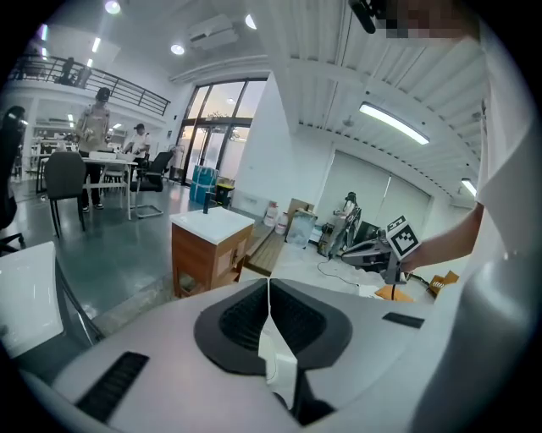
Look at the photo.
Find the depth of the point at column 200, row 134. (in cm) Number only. 395.2
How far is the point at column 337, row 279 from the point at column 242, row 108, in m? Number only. 5.349
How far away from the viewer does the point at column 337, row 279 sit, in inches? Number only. 75.1
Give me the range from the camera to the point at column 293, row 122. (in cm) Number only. 250.4
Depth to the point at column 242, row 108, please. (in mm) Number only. 3472
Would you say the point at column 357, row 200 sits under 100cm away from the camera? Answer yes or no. no
